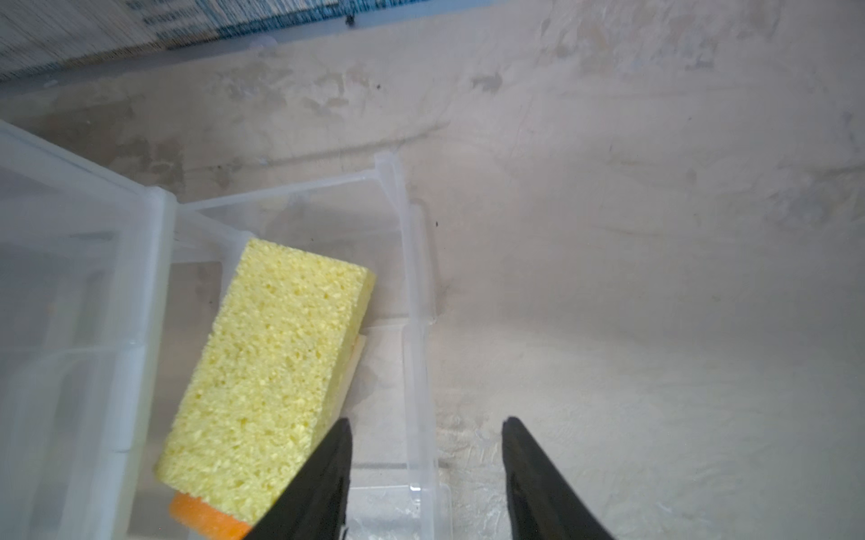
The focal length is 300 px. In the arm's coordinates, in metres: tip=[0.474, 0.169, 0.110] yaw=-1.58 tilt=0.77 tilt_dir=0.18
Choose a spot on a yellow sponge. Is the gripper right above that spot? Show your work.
Yellow sponge: pixel (272, 374)
Going straight down, the gripper lands at: (455, 404)
Offset right in the picture ≈ -0.089 m
Offset up in the picture ≈ 0.015 m
Picture right, in the arm's axes = (cos(yaw), sin(yaw)) = (cos(-1.58), sin(-1.58)) = (-0.009, -1.000)
Picture up, in the arm's axes = (-sin(yaw), cos(yaw)) = (1.000, -0.009)
Move = offset right × picture right + offset up × picture up = -0.089 × (-0.009, -1.000) + 0.015 × (1.000, -0.009) = (0.016, 0.089) m
Target = tip + move = (0.474, 0.169) + (0.016, 0.089) = (0.490, 0.258) m
Distance to move = √(0.016² + 0.089²) = 0.090 m
Lined up (within 0.02 m)? 0.090 ≥ 0.02, so no
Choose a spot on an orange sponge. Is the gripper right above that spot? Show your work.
Orange sponge: pixel (206, 518)
Going straight down, the gripper lands at: (455, 404)
Offset right in the picture ≈ -0.127 m
Offset up in the picture ≈ -0.051 m
Picture right, in the arm's axes = (cos(yaw), sin(yaw)) = (cos(-1.58), sin(-1.58)) = (-0.009, -1.000)
Picture up, in the arm's axes = (-sin(yaw), cos(yaw)) = (1.000, -0.009)
Move = offset right × picture right + offset up × picture up = -0.127 × (-0.009, -1.000) + (-0.051) × (1.000, -0.009) = (-0.050, 0.127) m
Target = tip + move = (0.474, 0.169) + (-0.050, 0.127) = (0.424, 0.296) m
Distance to move = √((-0.050)² + 0.127²) = 0.136 m
Lined up (within 0.02 m)? 0.136 ≥ 0.02, so no
